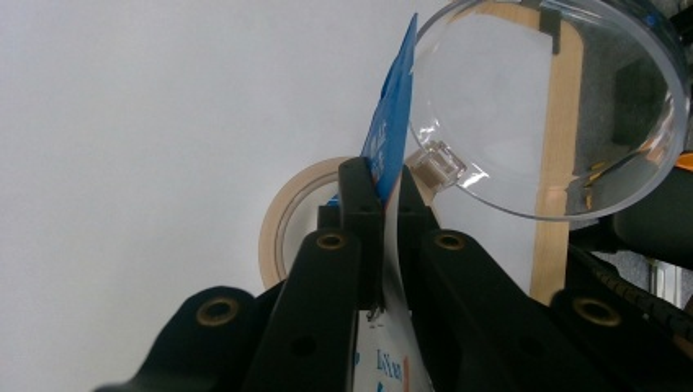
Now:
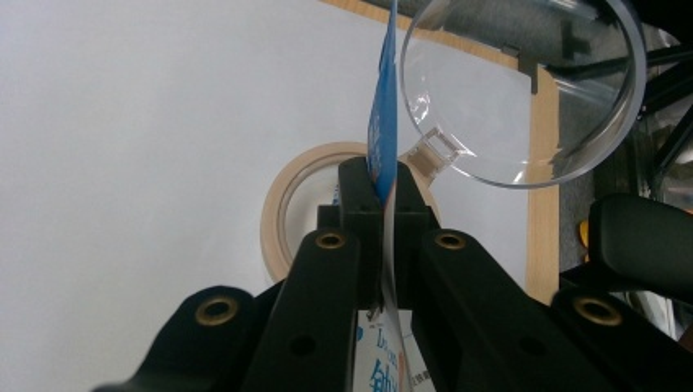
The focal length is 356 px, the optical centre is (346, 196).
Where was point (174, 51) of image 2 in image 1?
[162, 31]
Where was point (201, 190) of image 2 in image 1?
[204, 185]
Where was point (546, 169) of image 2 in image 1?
[560, 200]
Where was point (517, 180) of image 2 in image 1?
[525, 207]
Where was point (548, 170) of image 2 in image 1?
[562, 203]
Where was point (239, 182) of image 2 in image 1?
[242, 174]
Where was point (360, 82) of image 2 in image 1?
[364, 55]
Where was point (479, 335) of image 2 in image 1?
on the gripper
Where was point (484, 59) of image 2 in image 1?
[502, 18]
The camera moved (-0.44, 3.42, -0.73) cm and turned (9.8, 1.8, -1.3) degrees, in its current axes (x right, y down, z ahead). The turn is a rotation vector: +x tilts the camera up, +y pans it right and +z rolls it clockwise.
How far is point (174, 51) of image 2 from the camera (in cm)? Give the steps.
Same point in image 1: (162, 31)
Lens distortion: small
Without the rotation = (162, 31) rotated by (-9.8, -1.8, 1.3) degrees = (163, 94)
Shift in y = 94 - 51 = 43 px
Pixels from centre = 94 - 196 = -102 px
Depth = (focal length * move down - pixels from centre * move ahead) / shift = (356 * 3.42 - (-102) * (-0.73)) / 43 = (1217.52 - 74.46) / 43 = 1143.06 / 43 = 26.6 cm
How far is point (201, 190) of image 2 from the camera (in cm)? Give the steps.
Same point in image 1: (204, 185)
Lens distortion: small
Without the rotation = (204, 185) rotated by (-9.8, -1.8, 1.3) degrees = (189, 243)
Shift in y = 243 - 190 = 53 px
Pixels from centre = 243 - 196 = 47 px
Depth = (focal length * move down - pixels from centre * move ahead) / shift = (356 * 3.42 - 47 * (-0.73)) / 53 = (1217.52 - (-34.31)) / 53 = 1251.83 / 53 = 23.6 cm
